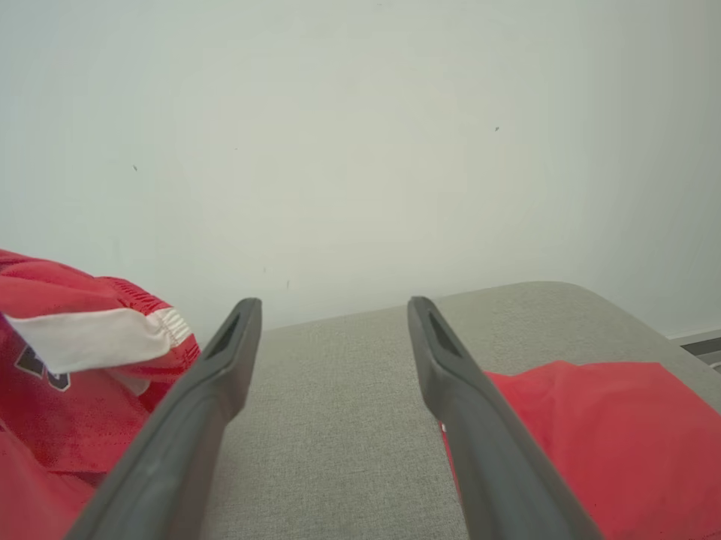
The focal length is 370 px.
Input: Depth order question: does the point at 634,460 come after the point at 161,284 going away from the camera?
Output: No.
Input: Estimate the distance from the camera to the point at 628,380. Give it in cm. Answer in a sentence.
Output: It's about 29.7 cm away.
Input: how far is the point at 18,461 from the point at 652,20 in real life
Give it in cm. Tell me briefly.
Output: About 80.9 cm, straight-line.
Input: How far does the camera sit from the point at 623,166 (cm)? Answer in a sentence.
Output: The point at 623,166 sits about 60.2 cm away.
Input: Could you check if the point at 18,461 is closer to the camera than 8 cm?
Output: No.
